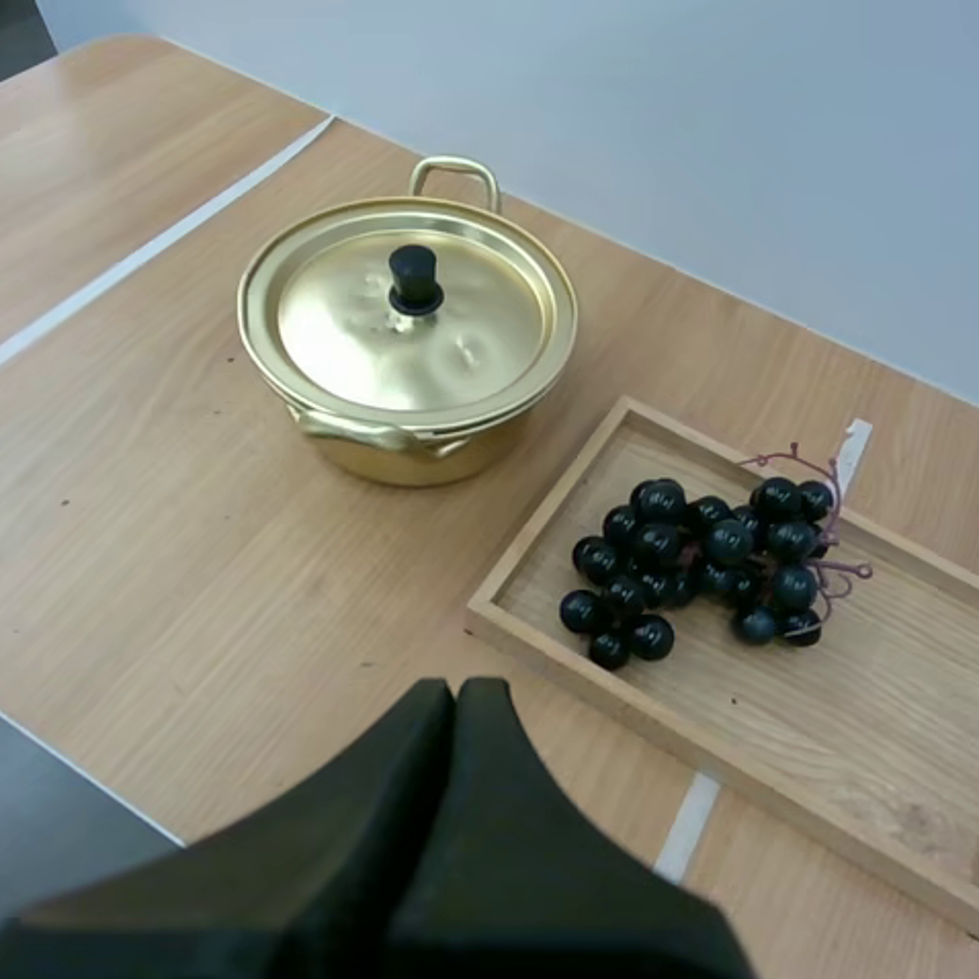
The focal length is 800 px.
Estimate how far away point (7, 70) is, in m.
1.75
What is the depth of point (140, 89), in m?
0.60
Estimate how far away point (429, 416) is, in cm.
35.9
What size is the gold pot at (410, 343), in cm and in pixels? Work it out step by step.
Actual size ~ 16.5 cm
Edge pixels: (337, 208), (502, 457)
Size in the image = sqrt((502 - 337)**2 + (457 - 208)**2) = 299 px
